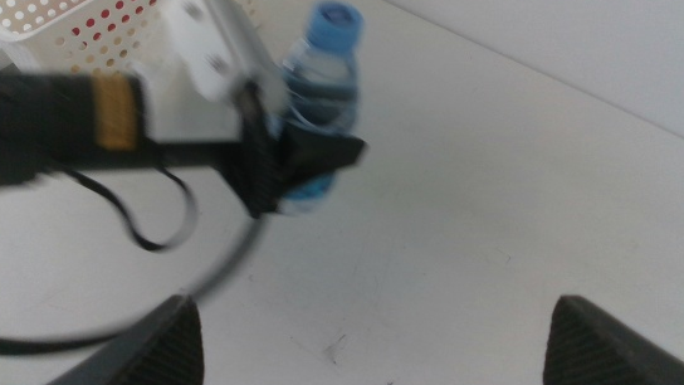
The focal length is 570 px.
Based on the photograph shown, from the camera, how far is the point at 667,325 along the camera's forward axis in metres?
0.452

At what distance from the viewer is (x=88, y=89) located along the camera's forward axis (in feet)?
0.933

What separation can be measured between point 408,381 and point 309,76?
24.0cm

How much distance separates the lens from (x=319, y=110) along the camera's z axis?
35.6cm

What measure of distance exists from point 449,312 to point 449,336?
2.0cm

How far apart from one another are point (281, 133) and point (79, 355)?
267 millimetres

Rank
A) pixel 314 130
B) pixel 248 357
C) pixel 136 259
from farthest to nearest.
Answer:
pixel 136 259, pixel 248 357, pixel 314 130

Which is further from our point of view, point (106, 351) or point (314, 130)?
point (314, 130)

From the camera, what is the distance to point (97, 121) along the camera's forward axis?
284 mm

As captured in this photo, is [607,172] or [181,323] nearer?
[181,323]

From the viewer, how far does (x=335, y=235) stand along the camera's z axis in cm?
50.8

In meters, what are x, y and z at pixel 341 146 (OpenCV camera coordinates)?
(0.000, -0.029, 0.361)

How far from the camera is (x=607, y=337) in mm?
96

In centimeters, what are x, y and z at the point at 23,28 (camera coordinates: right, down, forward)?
(-34.4, -17.7, 61.1)

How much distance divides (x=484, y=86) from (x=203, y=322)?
0.375 metres

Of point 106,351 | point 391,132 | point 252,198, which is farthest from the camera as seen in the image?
point 391,132

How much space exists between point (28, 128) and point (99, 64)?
290 millimetres

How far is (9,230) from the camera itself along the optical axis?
0.523 metres

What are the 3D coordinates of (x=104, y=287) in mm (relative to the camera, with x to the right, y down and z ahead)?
(-203, 81, 486)

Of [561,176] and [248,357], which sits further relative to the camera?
[561,176]

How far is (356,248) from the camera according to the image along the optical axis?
0.500 metres

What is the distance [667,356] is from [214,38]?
9.65 inches

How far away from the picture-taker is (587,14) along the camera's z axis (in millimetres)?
525
